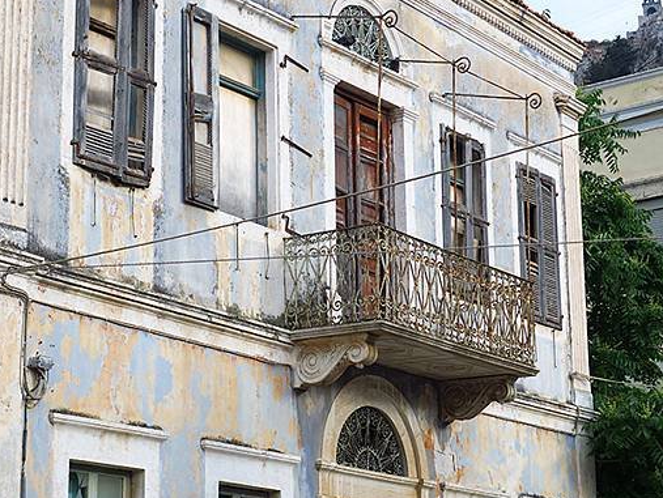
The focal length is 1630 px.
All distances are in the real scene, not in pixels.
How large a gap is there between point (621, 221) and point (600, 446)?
4.49m

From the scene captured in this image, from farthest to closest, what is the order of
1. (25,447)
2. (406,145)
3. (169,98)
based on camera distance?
(406,145), (169,98), (25,447)

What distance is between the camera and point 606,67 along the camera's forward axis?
134ft

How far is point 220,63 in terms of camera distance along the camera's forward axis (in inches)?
564

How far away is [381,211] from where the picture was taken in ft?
52.6

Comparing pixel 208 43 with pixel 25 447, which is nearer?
pixel 25 447

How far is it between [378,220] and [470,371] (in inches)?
68.1

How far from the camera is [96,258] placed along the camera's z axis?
490 inches

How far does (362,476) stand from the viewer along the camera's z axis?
49.1 ft

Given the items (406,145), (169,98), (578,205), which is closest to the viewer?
(169,98)

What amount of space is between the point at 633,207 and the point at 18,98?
12438mm

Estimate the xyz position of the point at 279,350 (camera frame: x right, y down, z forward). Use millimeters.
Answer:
(-457, 892, 14220)

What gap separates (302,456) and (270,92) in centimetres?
330

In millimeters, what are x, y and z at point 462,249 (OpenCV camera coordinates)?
(1367, 0, 16973)

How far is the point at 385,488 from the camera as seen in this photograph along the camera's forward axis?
1522 centimetres

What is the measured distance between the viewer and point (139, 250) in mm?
12874

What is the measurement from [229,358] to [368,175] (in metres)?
3.14

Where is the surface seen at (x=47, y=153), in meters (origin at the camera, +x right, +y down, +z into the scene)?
(-2.11, -0.71, 12.11)

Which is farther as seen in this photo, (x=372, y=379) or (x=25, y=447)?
(x=372, y=379)

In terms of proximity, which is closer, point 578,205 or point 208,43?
point 208,43

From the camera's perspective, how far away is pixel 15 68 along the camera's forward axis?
1187cm

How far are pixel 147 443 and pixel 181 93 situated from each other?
2.98m

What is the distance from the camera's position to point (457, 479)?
16.4 m
